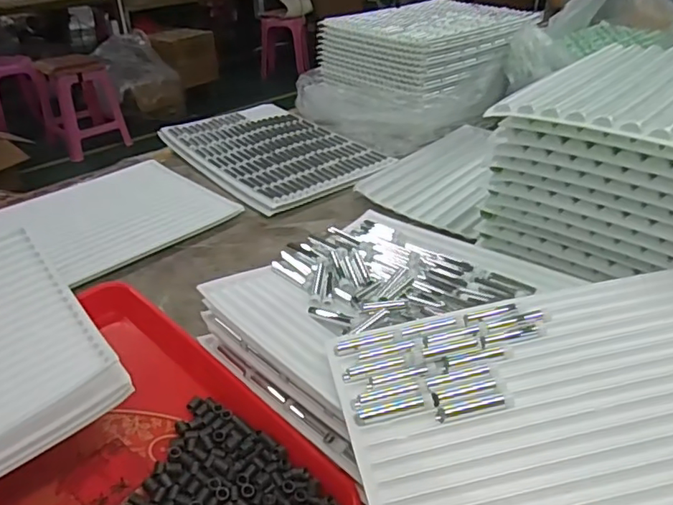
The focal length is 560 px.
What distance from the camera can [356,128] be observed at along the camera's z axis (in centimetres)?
132.3

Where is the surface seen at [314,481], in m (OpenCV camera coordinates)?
(-0.021, 0.221, 0.537)

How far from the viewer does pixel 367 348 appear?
0.543 meters

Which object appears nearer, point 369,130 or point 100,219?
point 100,219

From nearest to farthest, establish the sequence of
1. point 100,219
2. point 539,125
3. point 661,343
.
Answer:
point 661,343 < point 539,125 < point 100,219

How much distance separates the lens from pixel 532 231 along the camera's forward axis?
29.52 inches

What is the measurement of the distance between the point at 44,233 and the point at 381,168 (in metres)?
0.655

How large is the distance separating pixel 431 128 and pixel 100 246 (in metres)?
0.754

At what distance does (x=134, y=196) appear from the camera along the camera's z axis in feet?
3.563

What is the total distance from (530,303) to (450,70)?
860mm

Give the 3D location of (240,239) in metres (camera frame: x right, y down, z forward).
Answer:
(-0.172, -0.023, 0.996)

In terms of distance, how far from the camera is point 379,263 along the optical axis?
698mm

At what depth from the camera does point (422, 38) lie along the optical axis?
1.200 m

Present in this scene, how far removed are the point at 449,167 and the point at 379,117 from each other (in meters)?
0.260

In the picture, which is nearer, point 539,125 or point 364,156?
point 539,125

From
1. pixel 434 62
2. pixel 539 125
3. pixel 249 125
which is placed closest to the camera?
pixel 539 125

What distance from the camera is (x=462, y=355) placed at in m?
0.520

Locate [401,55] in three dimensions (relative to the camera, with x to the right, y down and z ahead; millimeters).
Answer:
(142, -432, 1234)

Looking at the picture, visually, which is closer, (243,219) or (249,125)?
(243,219)

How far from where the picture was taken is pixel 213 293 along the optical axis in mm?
622

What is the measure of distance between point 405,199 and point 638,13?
1.069 m

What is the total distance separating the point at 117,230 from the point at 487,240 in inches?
24.37

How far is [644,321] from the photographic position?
0.551 m
